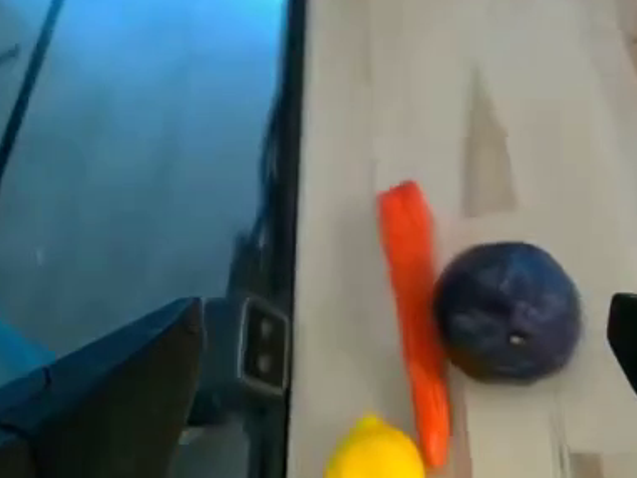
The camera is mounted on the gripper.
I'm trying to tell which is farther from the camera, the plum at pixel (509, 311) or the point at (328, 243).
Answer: The point at (328, 243), by depth.
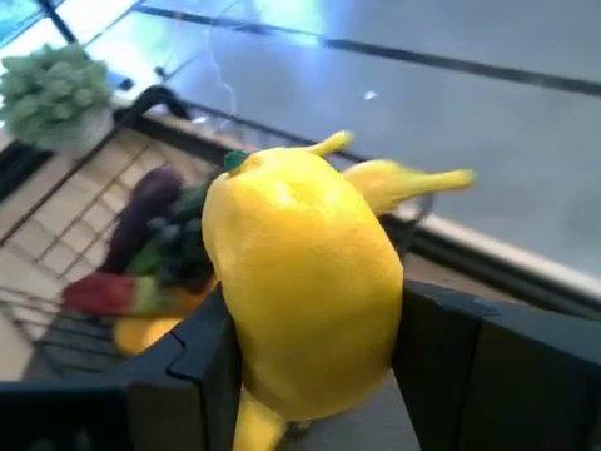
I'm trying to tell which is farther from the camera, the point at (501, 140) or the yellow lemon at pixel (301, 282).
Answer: The point at (501, 140), by depth.
